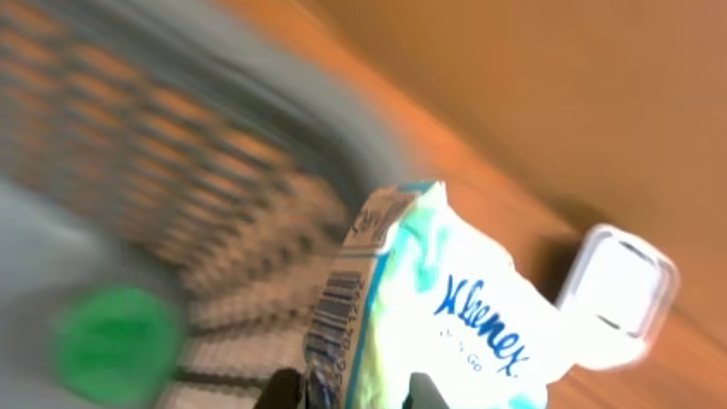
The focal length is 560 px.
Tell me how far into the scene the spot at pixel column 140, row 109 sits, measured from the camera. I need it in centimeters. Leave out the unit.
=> 26.0
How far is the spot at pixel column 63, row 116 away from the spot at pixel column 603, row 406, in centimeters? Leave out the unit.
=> 59.7
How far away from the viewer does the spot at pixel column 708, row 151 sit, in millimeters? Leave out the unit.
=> 518
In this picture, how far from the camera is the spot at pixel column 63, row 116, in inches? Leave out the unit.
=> 11.3
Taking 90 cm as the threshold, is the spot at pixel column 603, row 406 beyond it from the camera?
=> nope
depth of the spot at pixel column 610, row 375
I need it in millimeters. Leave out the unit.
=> 636
